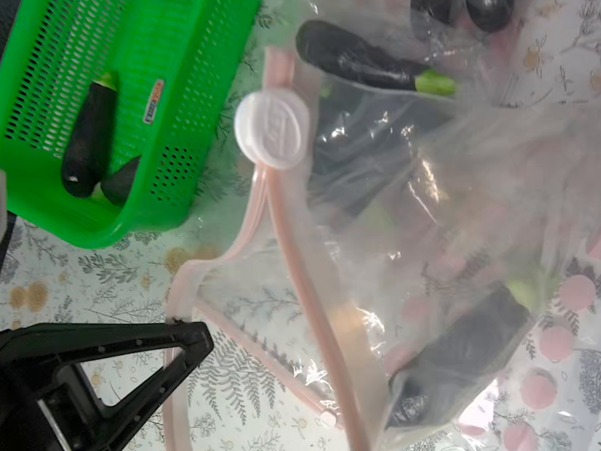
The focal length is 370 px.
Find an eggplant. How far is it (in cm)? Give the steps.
Pixel: (334, 49)
Endpoints: (297, 34), (437, 95)
Apparent size = √((437 − 297)² + (95 − 34)²) = 153 px
Physical size ≈ 14.6 cm
Depth = focal length × physical size ÷ apparent size = 370 × 14.6 ÷ 153 = 35.3 cm
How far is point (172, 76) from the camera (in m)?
0.34
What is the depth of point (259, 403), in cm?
38.7
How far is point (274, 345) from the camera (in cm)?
38.8
